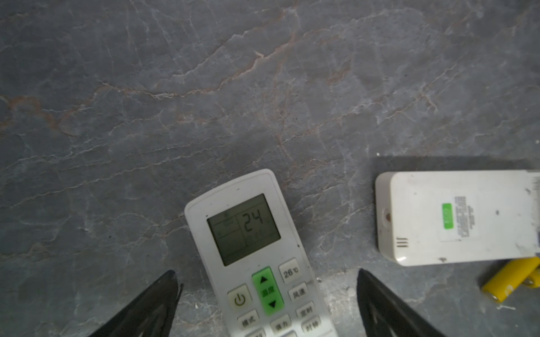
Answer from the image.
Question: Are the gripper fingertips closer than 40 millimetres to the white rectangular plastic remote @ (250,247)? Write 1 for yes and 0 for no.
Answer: 1

